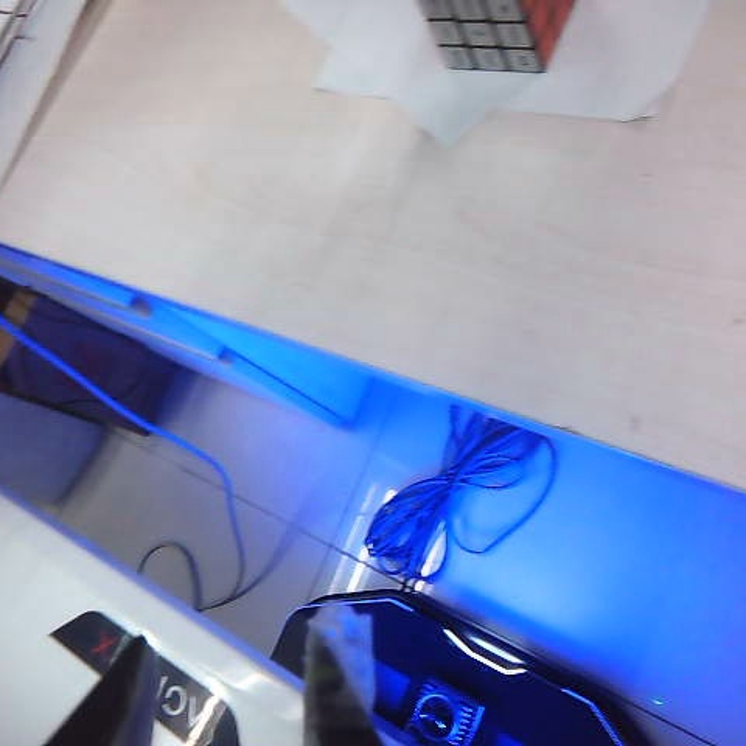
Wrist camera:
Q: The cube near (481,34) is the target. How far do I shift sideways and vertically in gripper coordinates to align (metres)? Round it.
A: right 0.10 m, up 0.04 m
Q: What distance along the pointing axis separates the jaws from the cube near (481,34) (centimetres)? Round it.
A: 34 cm
